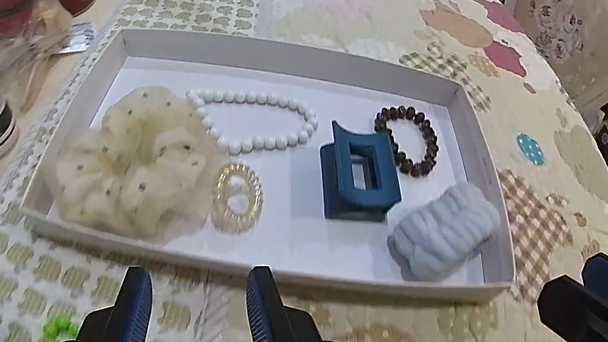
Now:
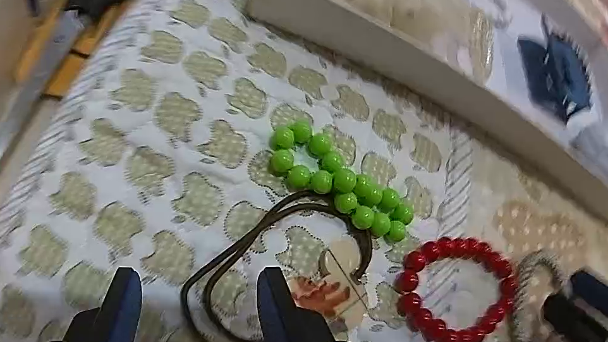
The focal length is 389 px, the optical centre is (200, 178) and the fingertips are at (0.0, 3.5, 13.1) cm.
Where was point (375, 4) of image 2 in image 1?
[106, 211]
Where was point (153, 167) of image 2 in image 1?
out of view
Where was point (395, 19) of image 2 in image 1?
[126, 218]
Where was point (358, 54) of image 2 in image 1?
[114, 247]
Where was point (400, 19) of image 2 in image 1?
[130, 215]
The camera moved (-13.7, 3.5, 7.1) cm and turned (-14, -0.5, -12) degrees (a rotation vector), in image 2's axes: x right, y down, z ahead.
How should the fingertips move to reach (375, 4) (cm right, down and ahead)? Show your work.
Match in image 1: (106, 211)
Lens distortion: too large to triangulate
Depth by eye ≈ 15.7 cm
Right of the camera ≈ 8.3 cm
Down from the camera ≈ -8.2 cm
Offset = (right, down, depth) - fingertips = (8.3, -8.2, 15.7) - (0.0, 3.5, 13.1) = (8.3, -11.7, 2.6) cm
Between the fingers? no
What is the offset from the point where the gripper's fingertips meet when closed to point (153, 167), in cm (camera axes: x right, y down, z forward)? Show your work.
Match in image 1: out of view, so can't triangulate
Depth by eye ≈ 15.3 cm
Right of the camera = (x - centre x) * depth / focal length = (153 - 200) * 15.3 / 389 = -1.8 cm
Down from the camera = (y - centre y) * depth / focal length = (167 - 178) * 15.3 / 389 = -0.4 cm
Offset = (right, down, depth) - fingertips = (-1.8, -0.4, 15.3) - (0.0, 3.5, 13.1) = (-1.8, -3.9, 2.2) cm
Between the fingers? no
